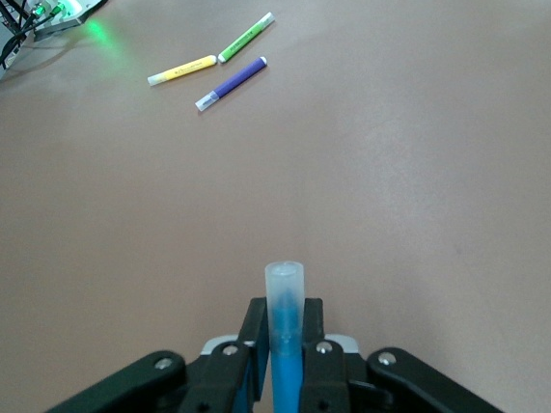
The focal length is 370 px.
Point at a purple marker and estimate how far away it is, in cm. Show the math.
Location: (258, 65)
Edges: (198, 107), (266, 59)
Size in pixels = √((266 - 198)² + (107 - 59)²) = 83 px
True size ≈ 13.0 cm
Distance = focal length · true size / size in pixels = 370 · 13.0 / 83 = 58.0 cm
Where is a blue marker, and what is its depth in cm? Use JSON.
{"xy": [284, 275], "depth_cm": 14.1}
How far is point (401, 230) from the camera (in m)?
0.358
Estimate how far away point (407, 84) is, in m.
0.478
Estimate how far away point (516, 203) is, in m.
0.341
